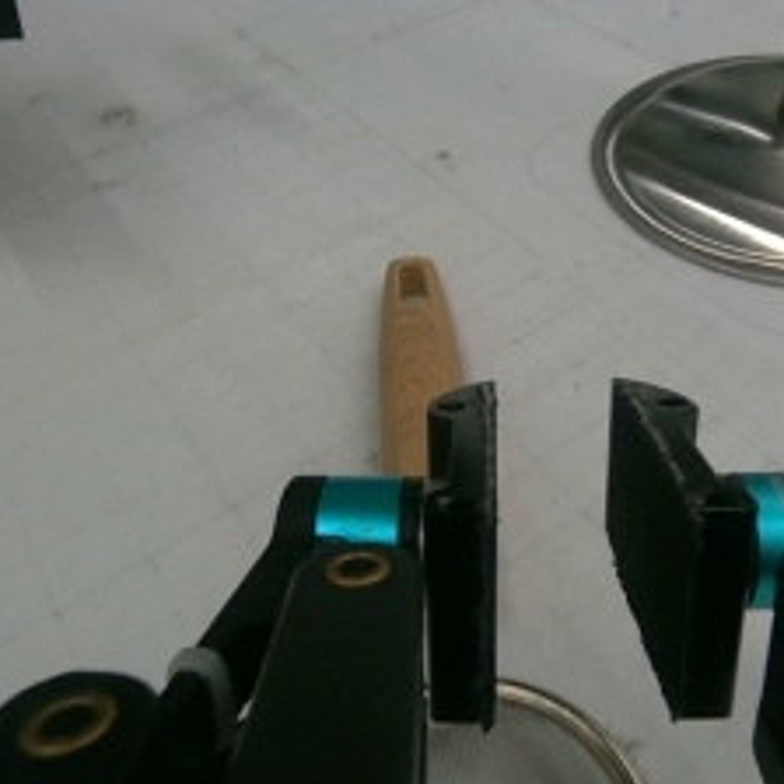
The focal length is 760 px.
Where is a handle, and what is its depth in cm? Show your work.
Location: (414, 351)
Edge pixels: (379, 365), (463, 365)
Apparent span = 463 - 379 = 84 px
Actual span ≈ 2.3 cm
Distance from the camera = focal length × actual span / apparent span = 760 × 2.3 / 84 = 20.8 cm
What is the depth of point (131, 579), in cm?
19.2
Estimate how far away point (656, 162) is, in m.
0.28
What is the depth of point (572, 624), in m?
0.18
